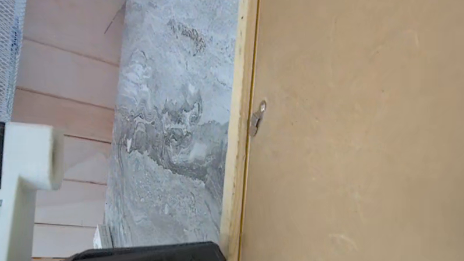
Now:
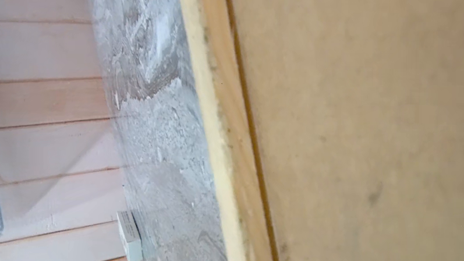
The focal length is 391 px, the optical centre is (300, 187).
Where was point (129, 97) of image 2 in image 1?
[146, 154]
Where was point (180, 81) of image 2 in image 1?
[204, 185]
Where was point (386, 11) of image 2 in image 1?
[302, 249]
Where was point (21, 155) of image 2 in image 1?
hidden
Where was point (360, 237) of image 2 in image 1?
out of view
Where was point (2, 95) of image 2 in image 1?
[23, 100]
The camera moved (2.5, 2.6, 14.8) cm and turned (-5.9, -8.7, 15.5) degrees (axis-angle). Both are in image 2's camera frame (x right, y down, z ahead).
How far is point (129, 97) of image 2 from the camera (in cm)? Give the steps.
Same point in image 1: (146, 154)
Lens distortion: small, but non-square pixels can throw off triangulation
Estimated depth ≈ 33.1 cm
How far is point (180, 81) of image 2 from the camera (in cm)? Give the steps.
Same point in image 1: (204, 185)
Lens distortion: small, but non-square pixels can throw off triangulation
Estimated depth ≈ 19.0 cm
